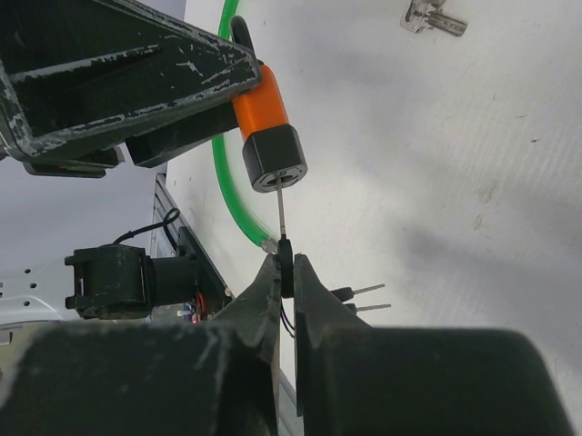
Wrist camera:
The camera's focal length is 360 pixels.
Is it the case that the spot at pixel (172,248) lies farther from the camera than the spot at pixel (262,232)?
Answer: yes
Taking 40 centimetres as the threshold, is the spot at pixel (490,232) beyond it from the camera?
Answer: no
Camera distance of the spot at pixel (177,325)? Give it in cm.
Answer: 3.5 centimetres
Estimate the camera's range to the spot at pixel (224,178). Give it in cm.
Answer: 38.9 centimetres
